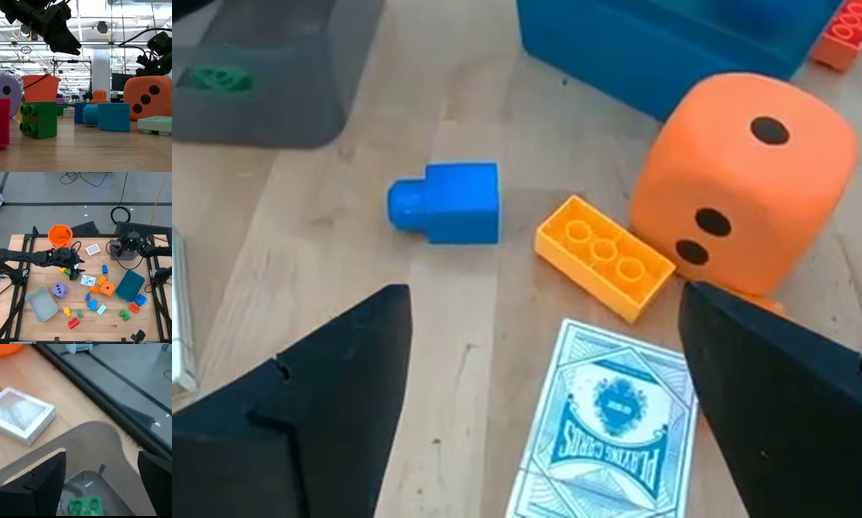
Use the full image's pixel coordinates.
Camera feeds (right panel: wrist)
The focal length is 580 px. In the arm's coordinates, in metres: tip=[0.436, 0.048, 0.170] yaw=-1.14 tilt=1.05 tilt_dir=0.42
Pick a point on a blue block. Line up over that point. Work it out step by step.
Blue block: pixel (446, 204)
Where the gripper would land: (511, 500)
Offset right in the picture ≈ -0.030 m
Offset up in the picture ≈ 0.134 m
Picture right, in the arm's axes = (cos(yaw), sin(yaw)) = (cos(-1.14), sin(-1.14)) = (0.418, -0.909)
Picture up, in the arm's axes = (-sin(yaw), cos(yaw)) = (0.909, 0.418)
Move = offset right * picture right + offset up * picture up = -0.030 * (0.418, -0.909) + 0.134 * (0.909, 0.418) = (0.109, 0.083) m
Target = tip + move = (0.436, 0.048) + (0.109, 0.083) = (0.545, 0.131) m
Distance to move = sqrt(0.109^2 + 0.083^2) = 0.137 m
Lined up already (within 0.02 m)? 0.137 >= 0.02, so no
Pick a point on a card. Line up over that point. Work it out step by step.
Card: pixel (605, 409)
Where the gripper would land: (511, 500)
Offset right in the picture ≈ 0.041 m
Offset up in the picture ≈ 0.035 m
Picture right, in the arm's axes = (cos(yaw), sin(yaw)) = (cos(-1.14), sin(-1.14)) = (0.418, -0.909)
Picture up, in the arm's axes = (-sin(yaw), cos(yaw)) = (0.909, 0.418)
Move = offset right * picture right + offset up * picture up = 0.041 * (0.418, -0.909) + 0.035 * (0.909, 0.418) = (0.049, -0.023) m
Target = tip + move = (0.436, 0.048) + (0.049, -0.023) = (0.485, 0.025) m
Distance to move = sqrt(0.049^2 + (-0.023)^2) = 0.054 m
Lined up already (within 0.02 m)? 0.054 >= 0.02, so no
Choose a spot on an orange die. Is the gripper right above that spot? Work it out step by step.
Orange die: pixel (740, 178)
Where the gripper would land: (511, 500)
Offset right in the picture ≈ 0.098 m
Offset up in the picture ≈ 0.108 m
Picture right, in the arm's axes = (cos(yaw), sin(yaw)) = (cos(-1.14), sin(-1.14)) = (0.418, -0.909)
Picture up, in the arm's axes = (-sin(yaw), cos(yaw)) = (0.909, 0.418)
Move = offset right * picture right + offset up * picture up = 0.098 * (0.418, -0.909) + 0.108 * (0.909, 0.418) = (0.139, -0.044) m
Target = tip + move = (0.436, 0.048) + (0.139, -0.044) = (0.575, 0.004) m
Distance to move = sqrt(0.139^2 + (-0.044)^2) = 0.146 m
Lined up (within 0.02 m)? 0.146 >= 0.02, so no
